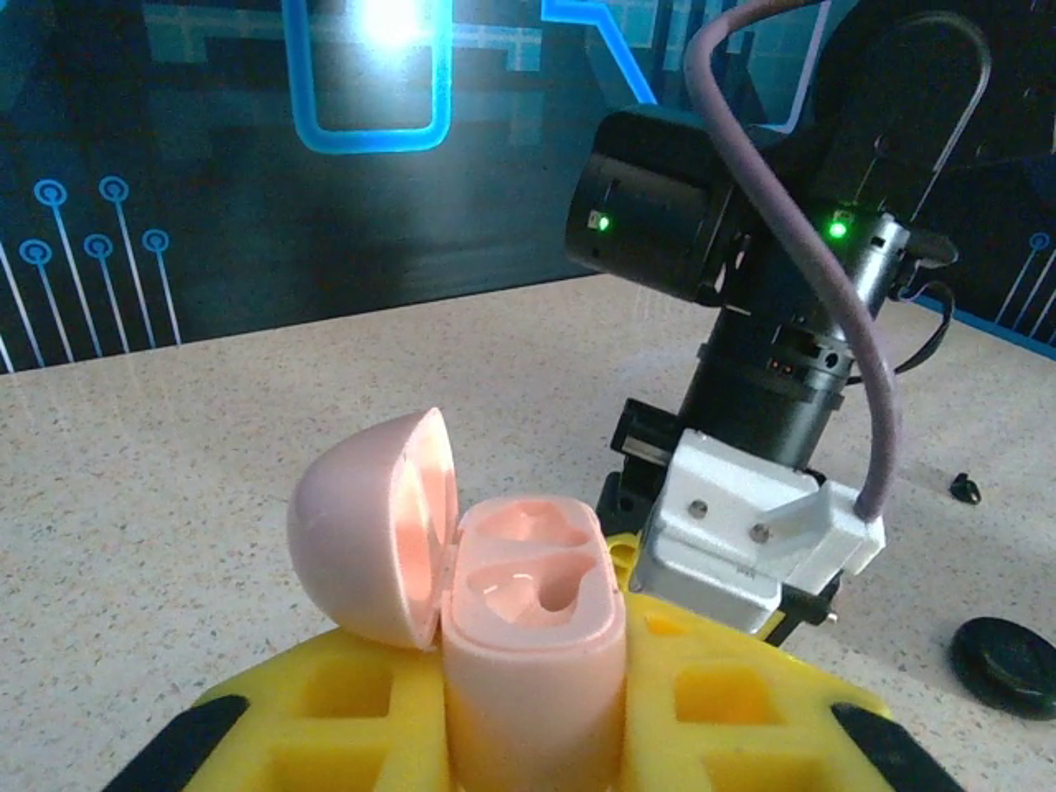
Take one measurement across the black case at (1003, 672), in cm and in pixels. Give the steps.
Real span: about 4.4 cm
Opposite edges: (1003, 619), (1003, 708)
Span in pixels = 708 - 619 = 89 px
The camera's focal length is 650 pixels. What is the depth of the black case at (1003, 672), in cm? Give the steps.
Distance from the camera = focal length * real span / span in pixels = 650 * 4.4 / 89 = 32.1 cm
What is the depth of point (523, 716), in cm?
6.2
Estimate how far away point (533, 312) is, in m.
0.625
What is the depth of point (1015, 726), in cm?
29.0
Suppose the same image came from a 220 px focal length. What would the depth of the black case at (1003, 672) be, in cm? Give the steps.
Distance from the camera = focal length * real span / span in pixels = 220 * 4.4 / 89 = 10.9 cm
